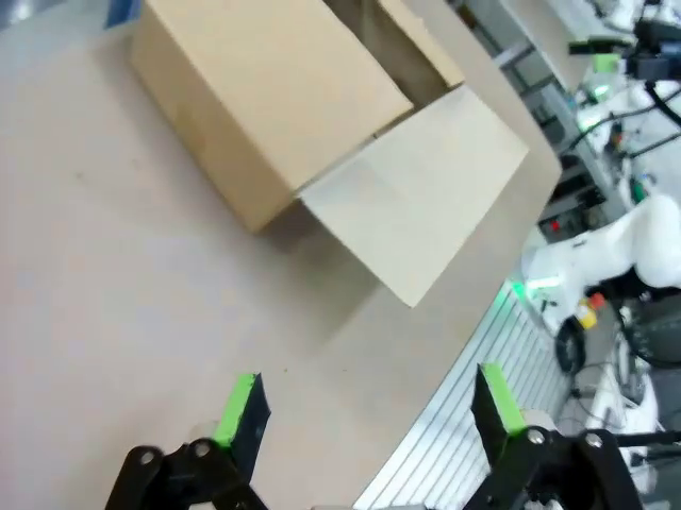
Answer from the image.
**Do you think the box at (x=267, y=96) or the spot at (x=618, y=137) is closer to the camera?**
The box at (x=267, y=96) is closest.

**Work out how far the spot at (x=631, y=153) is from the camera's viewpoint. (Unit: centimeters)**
It's about 167.9 centimeters away.

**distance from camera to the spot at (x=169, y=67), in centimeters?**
Maybe 29.6 centimeters.

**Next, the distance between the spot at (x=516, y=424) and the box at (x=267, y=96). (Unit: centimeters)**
Around 28.6 centimeters, point to point.

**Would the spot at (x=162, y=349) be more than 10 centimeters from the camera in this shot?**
yep

